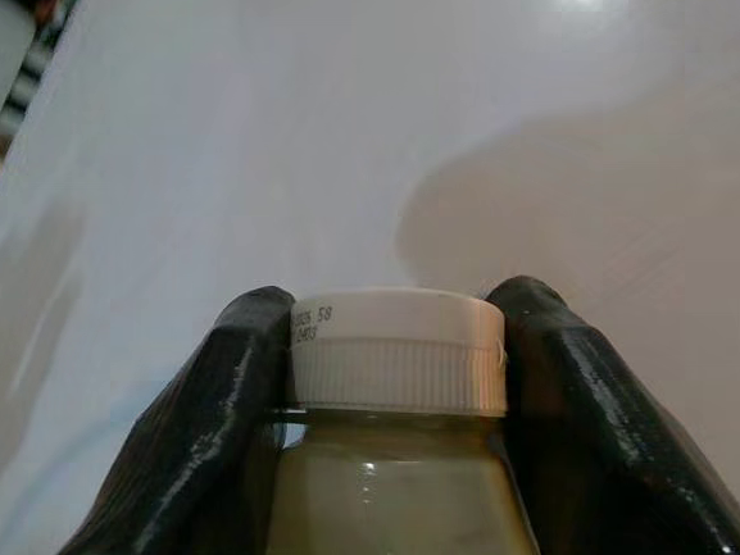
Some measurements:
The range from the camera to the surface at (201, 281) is 18.1 centimeters.
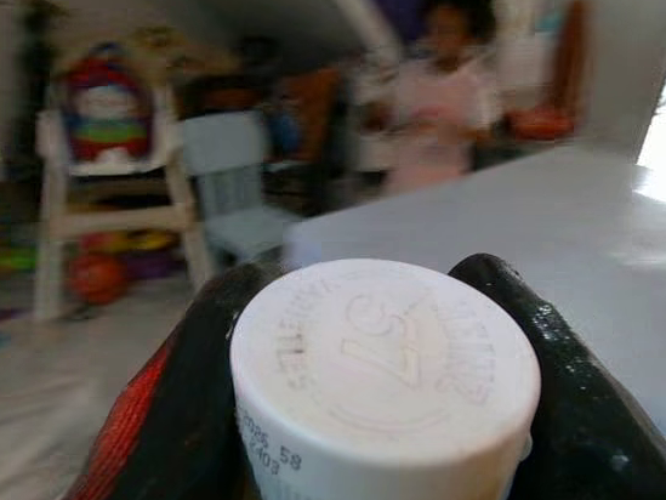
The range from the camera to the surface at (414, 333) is 6.5 centimeters.
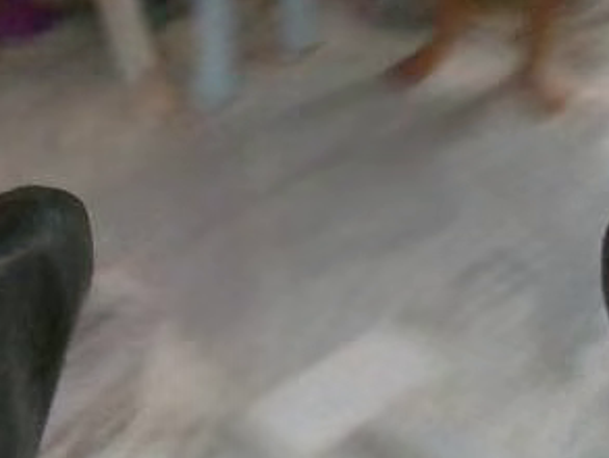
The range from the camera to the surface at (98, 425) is 100.0 centimeters.
